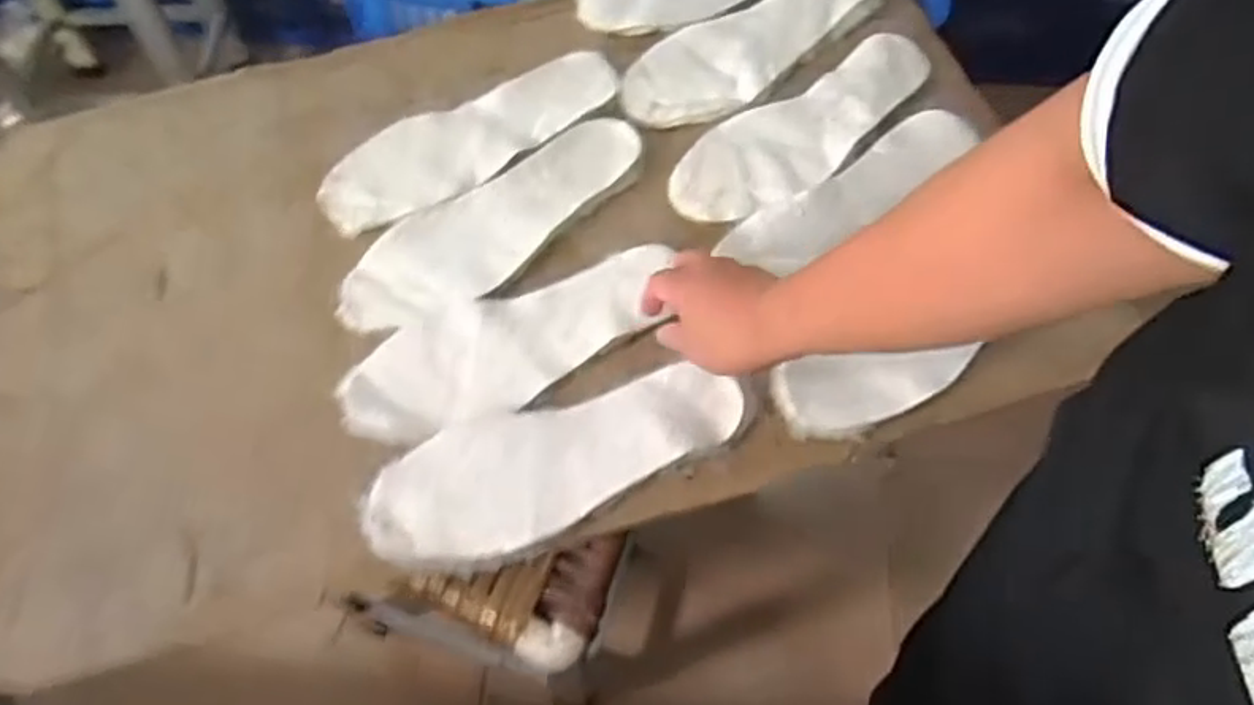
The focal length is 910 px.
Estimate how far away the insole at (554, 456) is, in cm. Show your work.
Opposite edges: (360, 526), (746, 416)
Real size: about 27.7 cm
Size in the image = sqrt((746 - 360)^2 + (526 - 416)^2) = 401 px
Distance = focal length * real size / size in the image = 910 * 27.7 / 401 = 62.9 cm
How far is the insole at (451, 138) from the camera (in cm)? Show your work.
Opposite edges: (320, 206), (617, 73)
Real size: about 27.3 cm
Size in the image = sqrt((617 - 320)^2 + (206 - 73)^2) = 325 px
Distance = focal length * real size / size in the image = 910 * 27.3 / 325 = 76.4 cm
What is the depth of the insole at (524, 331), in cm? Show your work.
Opposite edges: (342, 419), (656, 320)
Real size: about 23.9 cm
Size in the image = sqrt((656 - 342)^2 + (419 - 320)^2) = 329 px
Distance = focal length * real size / size in the image = 910 * 23.9 / 329 = 66.1 cm
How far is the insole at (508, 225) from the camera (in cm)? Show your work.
Opposite edges: (336, 313), (642, 149)
Real size: about 27.5 cm
Size in the image = sqrt((642 - 336)^2 + (313 - 149)^2) = 347 px
Distance = focal length * real size / size in the image = 910 * 27.5 / 347 = 72.1 cm
